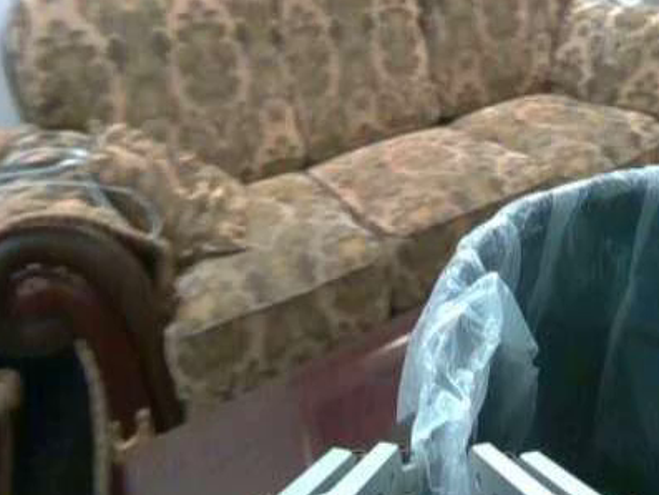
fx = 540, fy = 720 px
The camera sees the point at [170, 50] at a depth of 173 centimeters.
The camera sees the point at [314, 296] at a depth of 132 centimeters.
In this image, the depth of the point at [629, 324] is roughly 28 centimeters.
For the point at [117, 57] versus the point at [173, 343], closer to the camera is the point at [173, 343].
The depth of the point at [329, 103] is 191 centimeters.
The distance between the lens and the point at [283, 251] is 139 centimeters.
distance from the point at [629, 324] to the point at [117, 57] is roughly 166 centimeters
